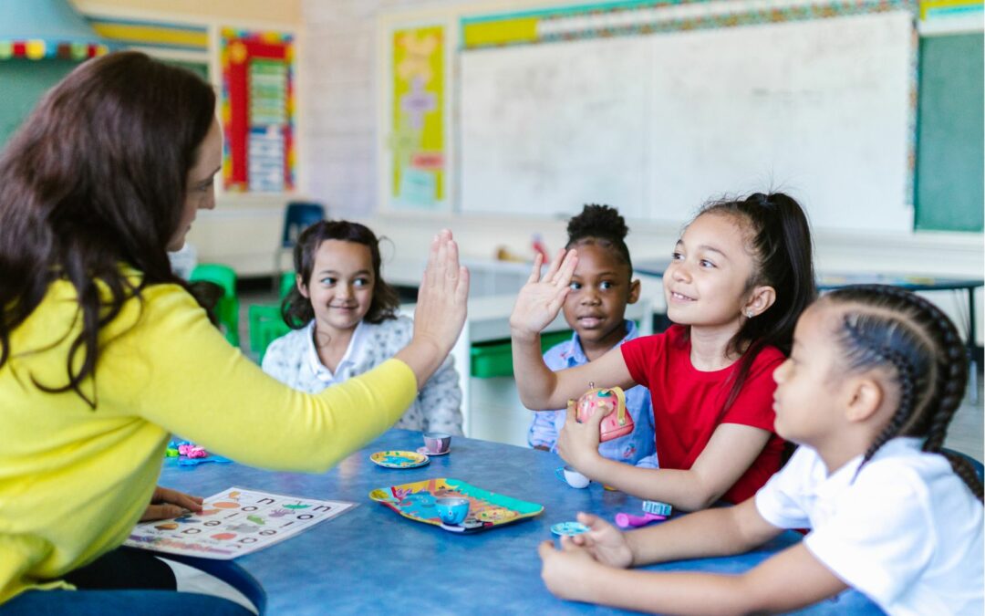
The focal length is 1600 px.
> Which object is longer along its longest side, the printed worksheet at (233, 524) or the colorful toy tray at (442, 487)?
printed worksheet
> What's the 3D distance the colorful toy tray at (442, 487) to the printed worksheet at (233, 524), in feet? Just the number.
1.0
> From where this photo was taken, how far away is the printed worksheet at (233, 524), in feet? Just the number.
6.7
